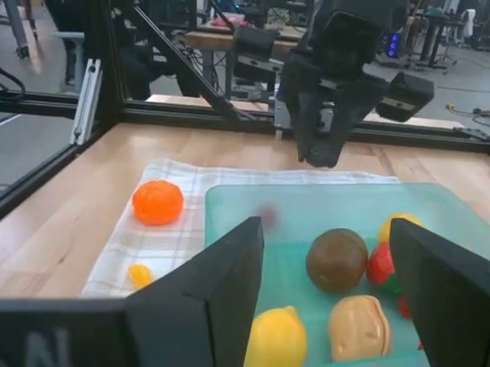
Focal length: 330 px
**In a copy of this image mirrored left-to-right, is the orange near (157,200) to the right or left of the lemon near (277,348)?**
Right.

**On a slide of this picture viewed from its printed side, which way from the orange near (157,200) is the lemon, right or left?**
Right.

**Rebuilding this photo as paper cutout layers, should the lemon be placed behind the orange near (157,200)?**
No.

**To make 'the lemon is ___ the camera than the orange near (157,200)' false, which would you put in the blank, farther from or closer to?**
Farther from.

